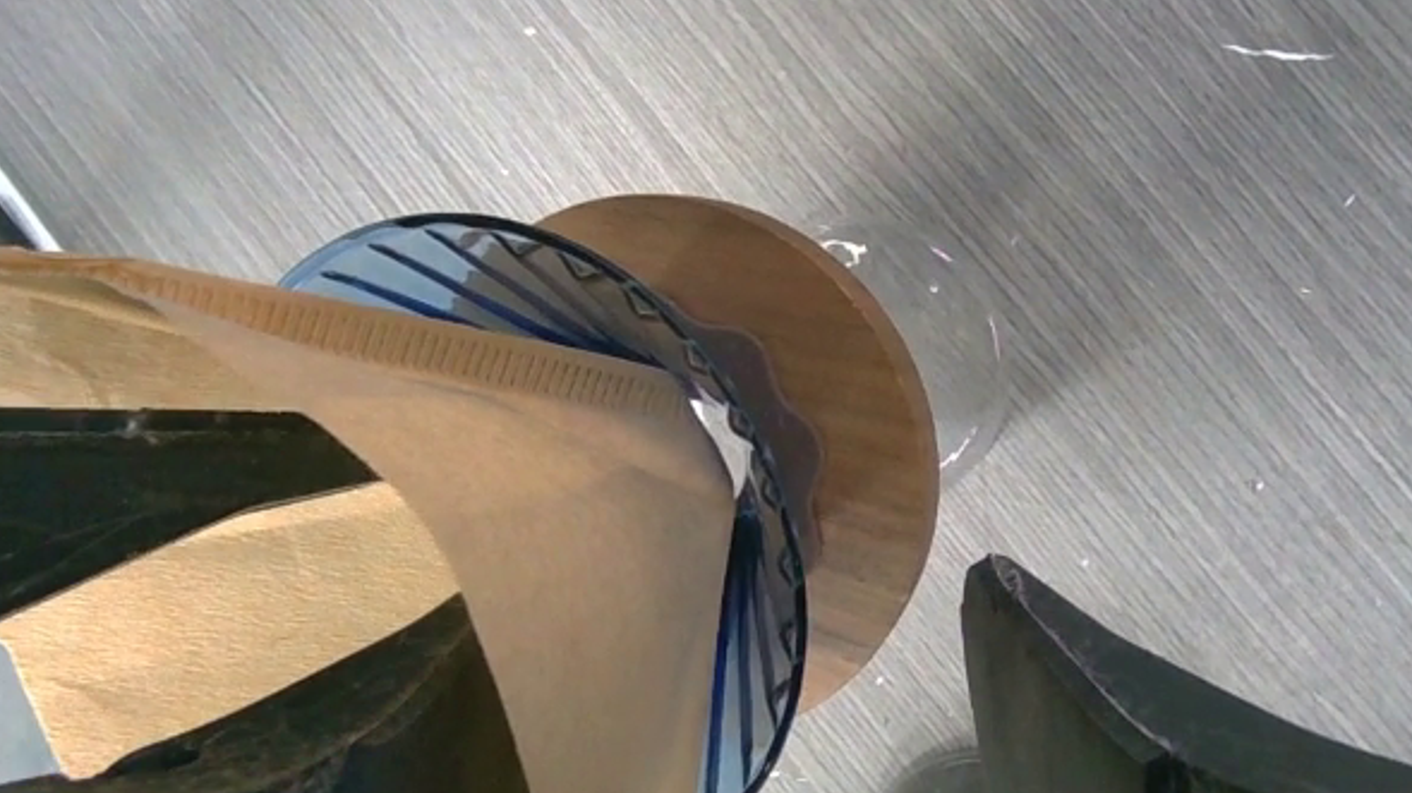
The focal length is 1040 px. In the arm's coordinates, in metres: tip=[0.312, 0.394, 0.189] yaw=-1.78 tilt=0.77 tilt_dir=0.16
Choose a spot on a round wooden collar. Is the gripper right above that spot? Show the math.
Round wooden collar: pixel (717, 257)
Going straight down, the gripper lands at: (764, 569)
Offset right in the picture ≈ -0.018 m
Offset up in the picture ≈ 0.044 m
Picture right, in the arm's axes = (cos(yaw), sin(yaw)) = (cos(-1.78), sin(-1.78)) = (-0.208, -0.978)
Picture up, in the arm's axes = (-sin(yaw), cos(yaw)) = (0.978, -0.208)
Move = offset right · picture right + offset up · picture up = -0.018 · (-0.208, -0.978) + 0.044 · (0.978, -0.208) = (0.047, 0.008) m
Goal = tip + move = (0.312, 0.394) + (0.047, 0.008) = (0.359, 0.402) m
Length of the move = √(0.047² + 0.008²) = 0.048 m
Lined up (within 0.02 m)? 0.048 ≥ 0.02, so no
